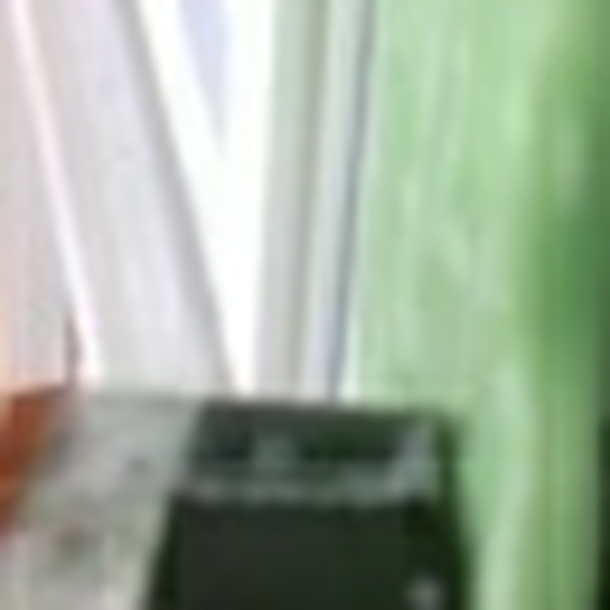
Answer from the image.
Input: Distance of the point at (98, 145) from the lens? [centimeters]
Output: 14.2 centimeters
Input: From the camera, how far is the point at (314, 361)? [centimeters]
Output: 12.6 centimeters
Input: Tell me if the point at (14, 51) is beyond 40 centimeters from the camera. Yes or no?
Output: no
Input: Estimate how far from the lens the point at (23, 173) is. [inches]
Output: 7.6 inches
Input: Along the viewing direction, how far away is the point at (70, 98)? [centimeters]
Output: 14.4 centimeters
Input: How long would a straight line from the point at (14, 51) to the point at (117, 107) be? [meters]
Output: 0.046 meters
